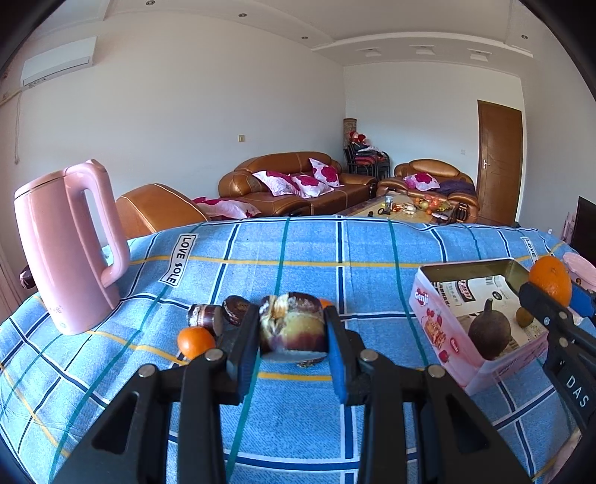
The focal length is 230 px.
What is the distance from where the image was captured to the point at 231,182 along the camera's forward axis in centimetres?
226.2

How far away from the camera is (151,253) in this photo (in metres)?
0.331

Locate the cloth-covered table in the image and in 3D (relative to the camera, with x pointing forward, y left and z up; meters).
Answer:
[298, 253], at (0.308, -0.009, 0.002)

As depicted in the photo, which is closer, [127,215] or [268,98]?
[127,215]

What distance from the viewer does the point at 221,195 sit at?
7.764 ft

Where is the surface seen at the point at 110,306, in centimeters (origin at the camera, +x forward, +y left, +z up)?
(24.9, 26.3, -7.6)

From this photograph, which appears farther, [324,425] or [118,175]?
[118,175]

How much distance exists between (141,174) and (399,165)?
3.679 metres

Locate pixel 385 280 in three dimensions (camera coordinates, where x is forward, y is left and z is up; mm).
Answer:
(277, -122, -33)

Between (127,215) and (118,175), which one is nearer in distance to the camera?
(127,215)

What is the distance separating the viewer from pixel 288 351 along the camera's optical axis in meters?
0.088

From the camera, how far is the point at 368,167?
11.262 feet

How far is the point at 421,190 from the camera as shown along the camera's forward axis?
8.919ft

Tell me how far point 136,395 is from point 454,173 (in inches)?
155.39

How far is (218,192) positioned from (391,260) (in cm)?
241.4

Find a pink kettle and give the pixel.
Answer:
(66, 245)

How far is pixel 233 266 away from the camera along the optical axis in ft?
0.992

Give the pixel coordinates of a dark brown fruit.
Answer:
[488,333]

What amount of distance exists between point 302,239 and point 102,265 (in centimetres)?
29.5

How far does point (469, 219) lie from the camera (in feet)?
7.577
